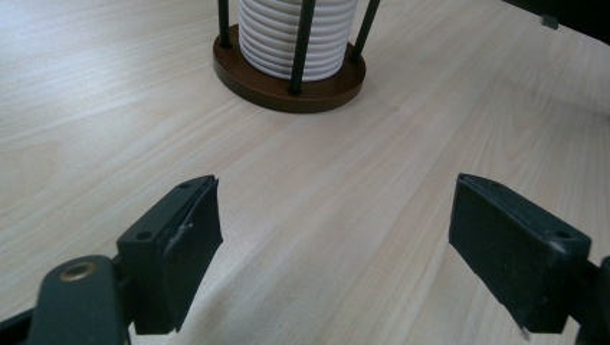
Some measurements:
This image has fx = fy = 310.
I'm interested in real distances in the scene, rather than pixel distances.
From pixel (436, 124) to pixel (210, 216) it is 19 centimeters.
From pixel (600, 177) to pixel (28, 229) it is 33 centimeters.
From pixel (69, 122) to pixel (456, 299) it is 20 centimeters.
Of pixel (456, 299) and pixel (600, 177), the shallower in depth is pixel (456, 299).
The distance from the camera to pixel (210, 216) is 8 centimeters.
Measured from the camera, pixel (146, 51) is 21 centimeters away.
